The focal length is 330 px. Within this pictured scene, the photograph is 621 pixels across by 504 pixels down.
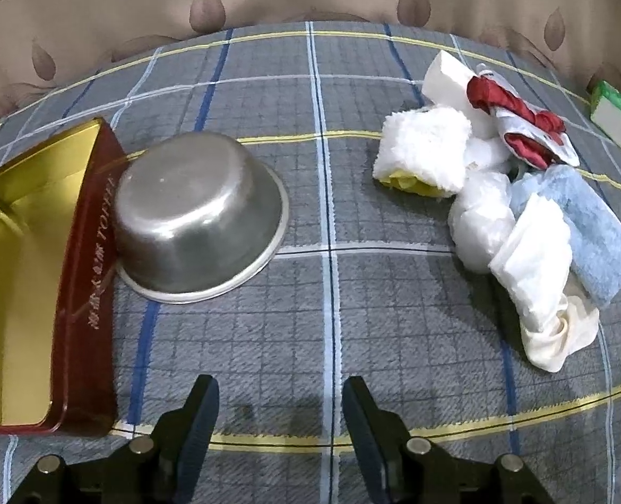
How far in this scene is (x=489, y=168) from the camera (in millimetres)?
204

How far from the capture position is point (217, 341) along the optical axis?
16.5 cm

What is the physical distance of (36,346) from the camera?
0.16 m

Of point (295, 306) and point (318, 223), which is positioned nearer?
point (295, 306)

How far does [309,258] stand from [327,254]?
11 mm

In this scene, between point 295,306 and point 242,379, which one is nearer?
point 242,379

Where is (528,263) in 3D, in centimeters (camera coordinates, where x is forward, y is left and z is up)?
(13.5, -10.8, -0.2)

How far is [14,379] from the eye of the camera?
144 mm

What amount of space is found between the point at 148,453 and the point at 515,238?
174mm

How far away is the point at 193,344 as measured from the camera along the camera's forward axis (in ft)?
0.54

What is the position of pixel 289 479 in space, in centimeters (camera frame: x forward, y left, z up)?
(12.7, 0.8, -10.8)

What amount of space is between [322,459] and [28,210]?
0.33 meters

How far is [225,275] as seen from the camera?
0.18 m

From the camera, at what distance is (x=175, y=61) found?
1.140 ft

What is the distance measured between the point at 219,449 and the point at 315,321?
85 millimetres

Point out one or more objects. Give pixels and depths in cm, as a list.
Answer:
- gold-lined tin box (4, 290): 18.1 cm
- grey plaid cloth (328, 311): 17.5 cm
- steel bowl (200, 227): 16.6 cm

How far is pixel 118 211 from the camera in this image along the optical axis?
0.17 meters

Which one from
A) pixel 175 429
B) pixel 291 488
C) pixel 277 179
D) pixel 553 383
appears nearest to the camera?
pixel 175 429
